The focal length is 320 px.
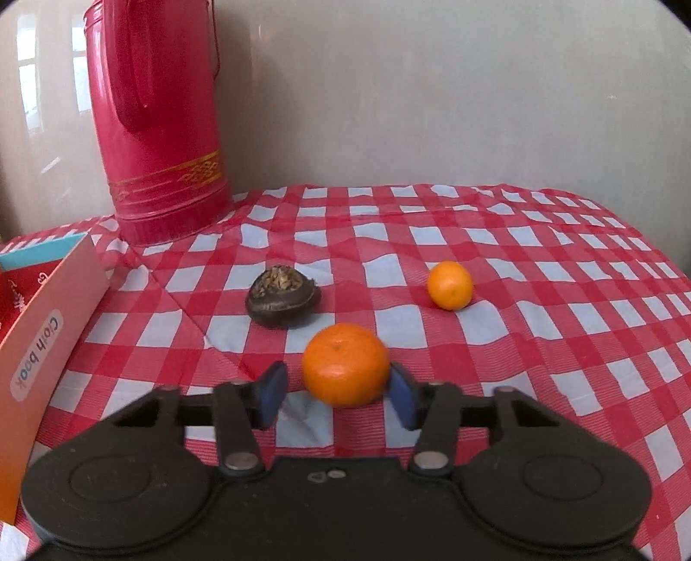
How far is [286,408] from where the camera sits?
150 millimetres

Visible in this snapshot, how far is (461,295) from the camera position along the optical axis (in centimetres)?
19.2

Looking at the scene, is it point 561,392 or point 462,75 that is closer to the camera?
point 561,392

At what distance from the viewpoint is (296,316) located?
0.192 meters

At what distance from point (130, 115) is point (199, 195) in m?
0.116

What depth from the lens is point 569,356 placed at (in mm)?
165

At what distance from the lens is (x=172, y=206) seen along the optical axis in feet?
0.936

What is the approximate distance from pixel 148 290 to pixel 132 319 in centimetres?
3.5

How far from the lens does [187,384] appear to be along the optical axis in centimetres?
16.4

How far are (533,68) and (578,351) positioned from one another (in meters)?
0.401

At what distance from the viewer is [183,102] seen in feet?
0.796

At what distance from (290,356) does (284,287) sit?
41 millimetres

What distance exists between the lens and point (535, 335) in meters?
0.178

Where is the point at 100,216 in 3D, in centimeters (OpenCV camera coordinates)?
(-37.3, -12.1, 39.7)

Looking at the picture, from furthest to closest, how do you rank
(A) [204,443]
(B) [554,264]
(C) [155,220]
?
(C) [155,220]
(B) [554,264]
(A) [204,443]

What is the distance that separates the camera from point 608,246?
275 mm

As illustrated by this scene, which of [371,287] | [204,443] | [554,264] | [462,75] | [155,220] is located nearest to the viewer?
[204,443]

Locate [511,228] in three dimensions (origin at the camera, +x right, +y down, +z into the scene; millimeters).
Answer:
(183, -68, 299)

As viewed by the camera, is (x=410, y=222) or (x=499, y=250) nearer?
(x=499, y=250)

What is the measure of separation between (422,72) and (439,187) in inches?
6.21

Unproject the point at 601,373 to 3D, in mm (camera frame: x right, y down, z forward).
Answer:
(170, 51, 150)

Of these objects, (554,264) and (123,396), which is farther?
(554,264)

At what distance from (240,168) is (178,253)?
0.178 m
